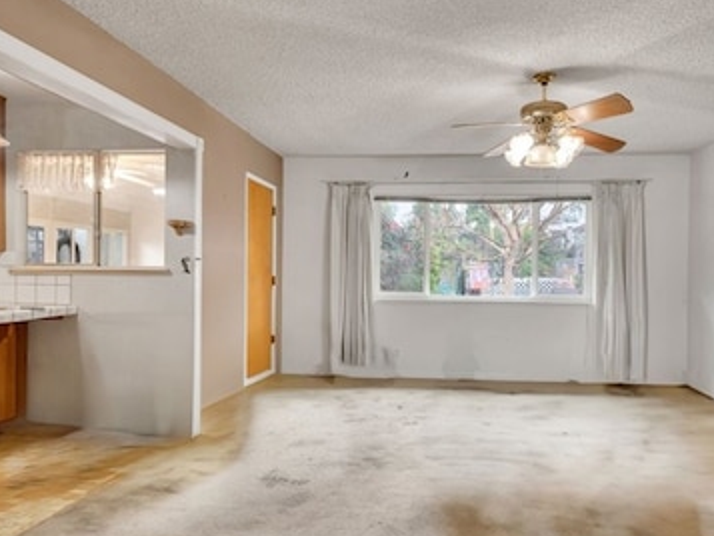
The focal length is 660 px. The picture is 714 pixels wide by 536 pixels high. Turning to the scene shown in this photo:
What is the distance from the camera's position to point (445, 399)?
5958mm

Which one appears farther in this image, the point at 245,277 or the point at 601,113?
the point at 245,277

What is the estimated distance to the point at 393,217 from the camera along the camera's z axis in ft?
24.3

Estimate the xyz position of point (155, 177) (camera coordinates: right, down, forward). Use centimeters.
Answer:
(-185, -82, 610)

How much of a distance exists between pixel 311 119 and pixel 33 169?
219 centimetres

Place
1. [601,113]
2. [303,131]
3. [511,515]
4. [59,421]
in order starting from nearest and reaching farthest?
1. [511,515]
2. [601,113]
3. [59,421]
4. [303,131]

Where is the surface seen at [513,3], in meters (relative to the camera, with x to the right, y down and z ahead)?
(0.73, -1.24, 3.24)

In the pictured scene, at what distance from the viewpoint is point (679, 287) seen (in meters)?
6.90

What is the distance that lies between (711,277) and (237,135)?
4596mm

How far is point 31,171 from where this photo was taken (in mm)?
4834

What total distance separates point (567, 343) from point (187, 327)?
4.22m

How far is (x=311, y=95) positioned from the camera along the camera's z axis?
4.91 meters

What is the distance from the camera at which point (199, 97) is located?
4.97 meters

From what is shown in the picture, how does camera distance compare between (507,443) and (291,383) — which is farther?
(291,383)

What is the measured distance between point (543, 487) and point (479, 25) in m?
2.43

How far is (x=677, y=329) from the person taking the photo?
6.89 meters

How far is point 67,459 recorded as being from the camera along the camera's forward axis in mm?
3891

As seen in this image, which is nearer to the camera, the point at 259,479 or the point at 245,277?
the point at 259,479

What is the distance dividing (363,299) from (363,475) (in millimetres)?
3615

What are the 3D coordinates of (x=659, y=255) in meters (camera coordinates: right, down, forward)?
(3.11, -0.12, 6.92)

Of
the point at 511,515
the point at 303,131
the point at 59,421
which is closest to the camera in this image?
the point at 511,515

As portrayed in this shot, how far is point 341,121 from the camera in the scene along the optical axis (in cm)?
571

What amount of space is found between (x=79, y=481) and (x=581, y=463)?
2.88m
